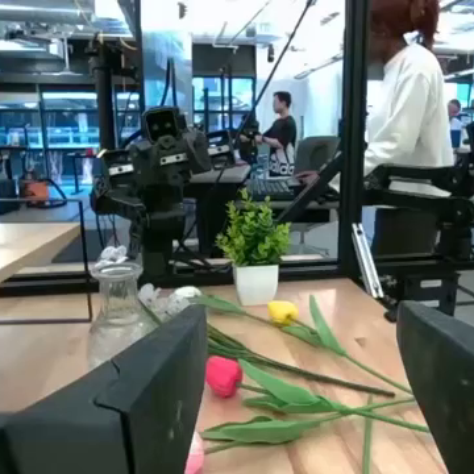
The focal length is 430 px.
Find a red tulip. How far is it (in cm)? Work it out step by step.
Location: (223, 377)
Opposite edges: (217, 396), (227, 360)
Apparent span = sqrt((227 - 217)^2 + (396 - 360)^2) = 37 px
True span ≈ 3.6 cm
Distance = focal length * true span / apparent span = 430 * 3.6 / 37 = 41.8 cm
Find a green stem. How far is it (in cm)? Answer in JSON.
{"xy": [349, 357], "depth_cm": 49.9}
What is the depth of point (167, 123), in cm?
62.4
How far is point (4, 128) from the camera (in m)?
5.069
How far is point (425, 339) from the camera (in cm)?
8.9
